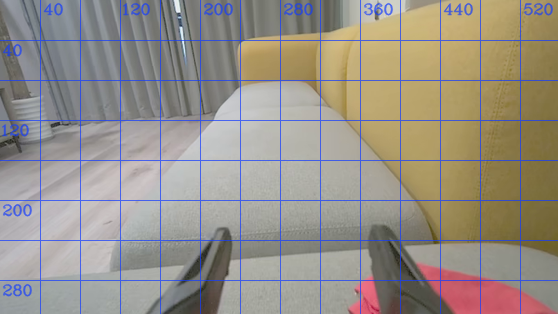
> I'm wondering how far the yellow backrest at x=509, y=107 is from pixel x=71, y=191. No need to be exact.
Looks like 192 centimeters.
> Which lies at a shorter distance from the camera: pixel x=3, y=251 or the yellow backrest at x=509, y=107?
That's the yellow backrest at x=509, y=107.
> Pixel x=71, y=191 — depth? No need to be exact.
Roughly 178 centimeters.
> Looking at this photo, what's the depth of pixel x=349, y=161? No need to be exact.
Approximately 77 centimeters.
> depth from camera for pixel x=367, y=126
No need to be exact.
It's roughly 112 centimeters from the lens.
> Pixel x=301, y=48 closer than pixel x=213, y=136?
no
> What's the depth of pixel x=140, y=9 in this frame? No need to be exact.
I'd say 347 centimeters.
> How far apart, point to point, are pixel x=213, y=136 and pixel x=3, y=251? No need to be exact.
approx 91 centimeters
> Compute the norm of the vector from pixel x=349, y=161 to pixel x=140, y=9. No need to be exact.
Estimated: 336 centimeters.
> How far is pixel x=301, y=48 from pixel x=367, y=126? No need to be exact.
Looks like 170 centimeters.
